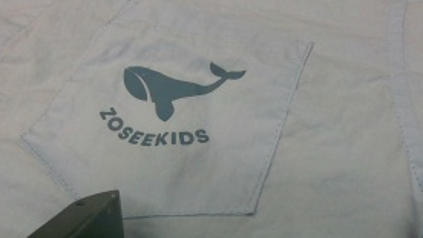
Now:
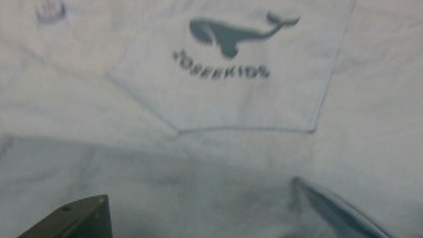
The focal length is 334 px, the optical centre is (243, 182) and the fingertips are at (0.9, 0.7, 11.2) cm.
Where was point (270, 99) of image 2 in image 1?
[207, 171]
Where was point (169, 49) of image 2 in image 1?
[97, 107]
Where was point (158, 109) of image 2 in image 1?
[76, 186]
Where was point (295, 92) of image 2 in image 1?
[235, 163]
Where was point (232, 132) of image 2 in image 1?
[157, 220]
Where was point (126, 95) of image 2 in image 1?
[41, 167]
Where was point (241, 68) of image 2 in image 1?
[176, 131]
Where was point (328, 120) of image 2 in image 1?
[271, 199]
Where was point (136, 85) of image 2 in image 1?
[54, 153]
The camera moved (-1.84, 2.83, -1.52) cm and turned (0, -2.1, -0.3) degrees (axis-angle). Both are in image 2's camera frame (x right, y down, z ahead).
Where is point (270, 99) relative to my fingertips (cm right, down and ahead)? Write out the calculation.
Match in image 1: (207, 171)
Lens distortion: small
Corrected for the turn = (207, 171) rotated by (0, 2.1, 0.3) degrees = (219, 171)
Shift in y = 171 - 99 = 72 px
Pixels from centre = 171 - 182 = -11 px
Depth = (focal length * move down - pixels from centre * move ahead) / shift = (334 * 2.83 - (-11) * (-1.52)) / 72 = (945.22 - 16.72) / 72 = 928.5 / 72 = 12.9 cm
Right of the camera = (x - centre x) * depth / focal length = (270 - 243) * 12.9 / 334 = 1.0 cm
Down from the camera = (y - centre y) * depth / focal length = (99 - 182) * 12.9 / 334 = -3.2 cm
From the fingertips = (right, down, depth) - fingertips = (1.0, -3.2, 12.9) - (0.9, 0.7, 11.2) = (0.1, -3.9, 1.7) cm
If I closed now, would that point be between the fingertips? no
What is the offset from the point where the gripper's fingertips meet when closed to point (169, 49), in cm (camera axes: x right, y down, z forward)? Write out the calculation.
Match in image 1: (97, 107)
Lens distortion: small
Corrected for the turn = (97, 107) rotated by (0, 2.1, 0.3) degrees = (112, 107)
Shift in y = 107 - 49 = 58 px
Pixels from centre = 107 - 182 = -75 px
Depth = (focal length * move down - pixels from centre * move ahead) / shift = (334 * 2.83 - (-75) * (-1.52)) / 58 = (945.22 - 114) / 58 = 831.22 / 58 = 14.3 cm
Right of the camera = (x - centre x) * depth / focal length = (169 - 243) * 14.3 / 334 = -3.2 cm
Down from the camera = (y - centre y) * depth / focal length = (49 - 182) * 14.3 / 334 = -5.7 cm
From the fingertips = (right, down, depth) - fingertips = (-3.2, -5.7, 14.3) - (0.9, 0.7, 11.2) = (-4.1, -6.4, 3.1) cm
If I closed now, would that point be between the fingertips? no
